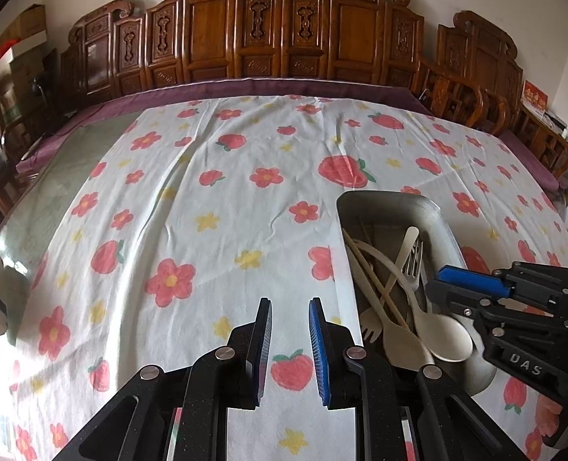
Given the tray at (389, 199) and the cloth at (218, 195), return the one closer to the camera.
It's the tray.

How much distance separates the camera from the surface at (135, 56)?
The surface at (135, 56) sits about 90.0cm away.

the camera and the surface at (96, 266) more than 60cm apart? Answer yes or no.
No

